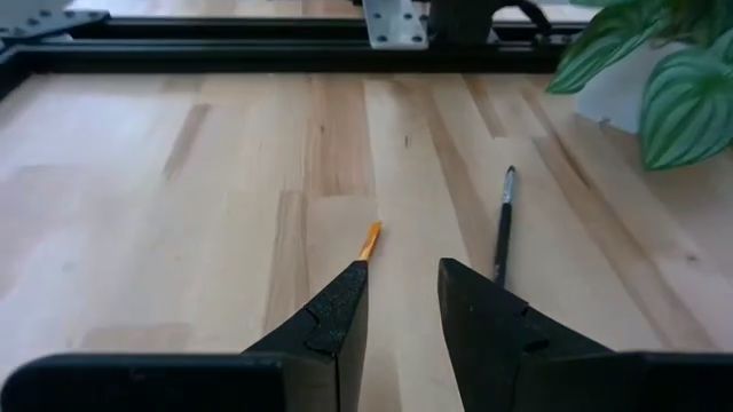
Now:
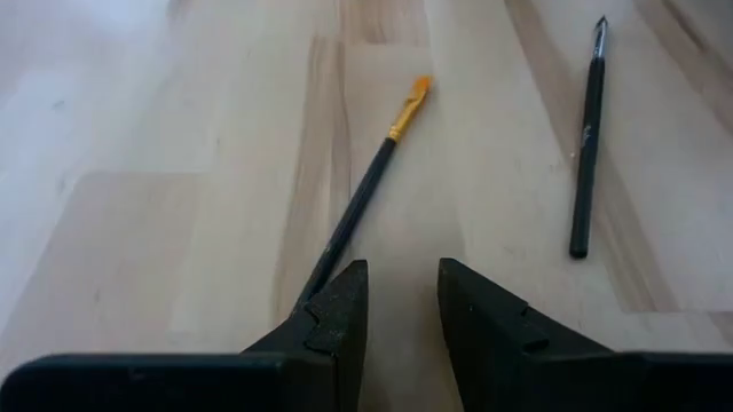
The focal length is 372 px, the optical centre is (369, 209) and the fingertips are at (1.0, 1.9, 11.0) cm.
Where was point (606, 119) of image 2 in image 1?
[513, 254]
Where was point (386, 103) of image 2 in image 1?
[342, 251]
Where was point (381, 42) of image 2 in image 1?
[337, 194]
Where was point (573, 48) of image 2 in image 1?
[489, 192]
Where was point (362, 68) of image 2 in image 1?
[323, 217]
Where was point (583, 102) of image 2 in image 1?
[495, 242]
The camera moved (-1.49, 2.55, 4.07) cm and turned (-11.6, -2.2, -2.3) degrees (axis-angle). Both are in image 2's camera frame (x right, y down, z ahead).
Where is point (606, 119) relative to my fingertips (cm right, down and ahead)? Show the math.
In image 1: (513, 254)
Lens distortion: small
Corrected for the turn = (513, 254) rotated by (11.6, 2.2, 2.3) degrees = (528, 185)
Disparity in x = 528 − 606 = -78 px
Pixels from centre = 528 − 369 = 159 px
Depth = (focal length × move right − pixels from centre × move ahead) / disparity = (372 × (-1.49) − 159 × 4.07) / (-78) = (-554.28 − 647.13) / (-78) = -1201.41 / (-78) = 15.4 cm
Right of the camera = (x − centre x) × depth / focal length = (606 − 369) × 15.4 / 372 = 9.8 cm
Down from the camera = (y − centre y) × depth / focal length = (119 − 209) × 15.4 / 372 = -3.7 cm
Offset = (right, down, depth) − fingertips = (9.8, -3.7, 15.4) − (1.0, 1.9, 11.0) = (8.8, -5.6, 4.4) cm
Between the fingers? no
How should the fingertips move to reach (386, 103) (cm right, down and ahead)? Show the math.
In image 1: (342, 251)
Lens distortion: small
Corrected for the turn = (342, 251) rotated by (11.6, 2.2, 2.3) degrees = (356, 175)
Disparity in y = 175 − 103 = 72 px
Pixels from centre = 175 − 209 = -34 px
Depth = (focal length × move down − pixels from centre × move ahead) / disparity = (372 × 2.55 − (-34) × 4.07) / 72 = (948.6 − (-138.38)) / 72 = 1086.98 / 72 = 15.1 cm
Right of the camera = (x − centre x) × depth / focal length = (386 − 369) × 15.1 / 372 = 0.7 cm
Down from the camera = (y − centre y) × depth / focal length = (103 − 209) × 15.1 / 372 = -4.3 cm
Offset = (right, down, depth) − fingertips = (0.7, -4.3, 15.1) − (1.0, 1.9, 11.0) = (-0.3, -6.2, 4.1) cm
Between the fingers? no
